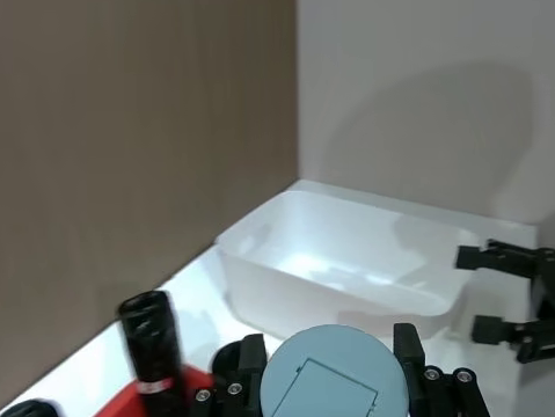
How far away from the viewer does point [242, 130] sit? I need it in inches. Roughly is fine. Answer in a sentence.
The camera is separated from point [242, 130] by 31 in.
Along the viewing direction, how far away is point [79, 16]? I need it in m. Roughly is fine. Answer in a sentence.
Measured from the camera, point [79, 16] is 0.49 m away.
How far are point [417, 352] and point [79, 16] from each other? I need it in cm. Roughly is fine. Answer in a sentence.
The actual distance between point [417, 352] and point [79, 16] is close to 49 cm.
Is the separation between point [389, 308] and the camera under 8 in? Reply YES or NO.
NO
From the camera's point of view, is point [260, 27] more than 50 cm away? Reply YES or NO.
YES
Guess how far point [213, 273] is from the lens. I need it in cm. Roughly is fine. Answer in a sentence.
The distance from the camera to point [213, 273] is 72 cm.
